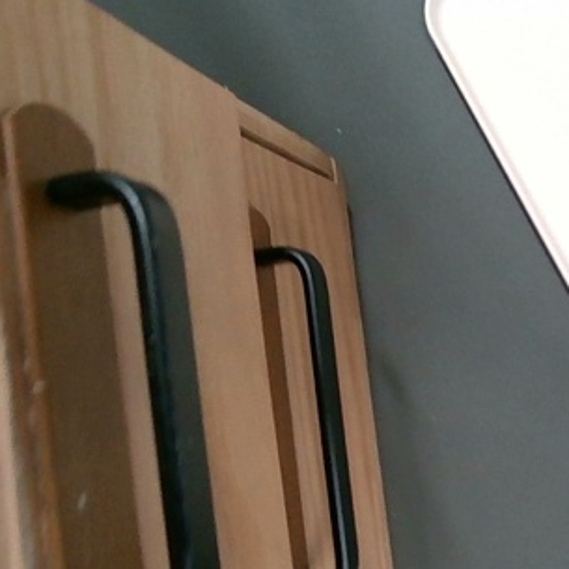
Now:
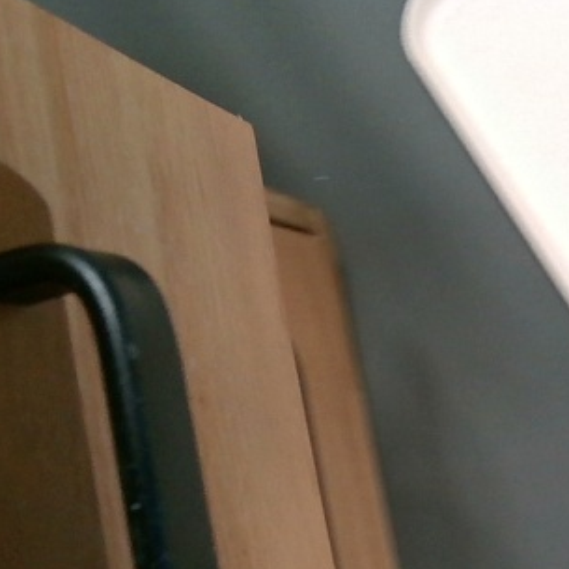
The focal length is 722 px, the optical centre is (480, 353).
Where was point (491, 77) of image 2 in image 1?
[496, 55]
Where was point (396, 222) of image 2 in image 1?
[403, 175]
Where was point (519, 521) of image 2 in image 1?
[491, 438]
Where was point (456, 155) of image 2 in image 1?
[460, 121]
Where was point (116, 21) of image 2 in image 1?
out of view
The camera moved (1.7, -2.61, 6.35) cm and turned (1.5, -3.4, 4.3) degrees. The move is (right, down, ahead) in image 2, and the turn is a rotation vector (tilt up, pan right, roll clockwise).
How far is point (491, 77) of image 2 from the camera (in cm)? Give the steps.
Same point in image 1: (496, 55)
Lens distortion: small
With the camera's turn undone = (496, 55) rotated by (-1.5, 3.4, -4.3) degrees = (517, 74)
Parallax in x = 517 - 491 = 26 px
Pixels from centre = 517 - 480 = 37 px
Depth = (focal length * move right - pixels from centre * move ahead) / parallax = (722 * 1.7 - 37 * 6.35) / 26 = (1227.4 - 234.95) / 26 = 992.45 / 26 = 38.2 cm
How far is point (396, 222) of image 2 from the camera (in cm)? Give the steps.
Same point in image 1: (403, 175)
Lens distortion: small
With the camera's turn undone = (403, 175) rotated by (-1.5, 3.4, -4.3) degrees = (434, 200)
Parallax in x = 434 - 396 = 38 px
Pixels from centre = 434 - 480 = -46 px
Depth = (focal length * move right - pixels from centre * move ahead) / parallax = (722 * 1.7 - (-46) * 6.35) / 38 = (1227.4 - (-292.1)) / 38 = 1519.5 / 38 = 40.0 cm
